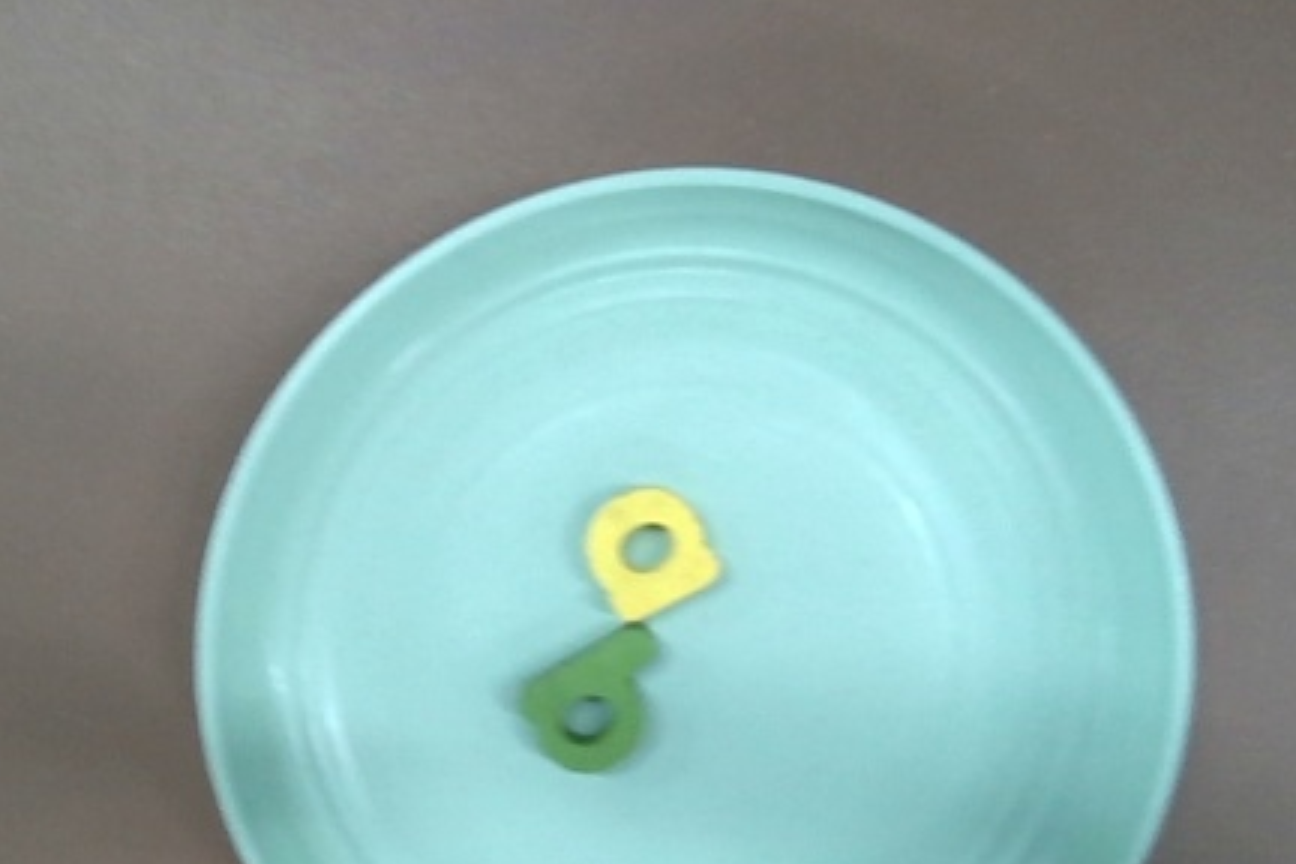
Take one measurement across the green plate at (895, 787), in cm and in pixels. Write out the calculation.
Real size ≈ 19.8 cm
Opposite edges: (207, 759), (1177, 535)
Size in pixels = √((1177 − 207)² + (759 − 535)²) = 996 px
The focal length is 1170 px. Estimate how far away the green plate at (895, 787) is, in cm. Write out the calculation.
Depth = focal length × real size / size in pixels = 1170 × 19.8 / 996 = 23.3 cm
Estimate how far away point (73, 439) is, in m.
0.257
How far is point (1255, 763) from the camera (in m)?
0.258
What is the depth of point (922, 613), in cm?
24.5
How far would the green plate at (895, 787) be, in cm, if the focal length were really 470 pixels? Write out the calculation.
Depth = focal length × real size / size in pixels = 470 × 19.8 / 996 = 9.3 cm
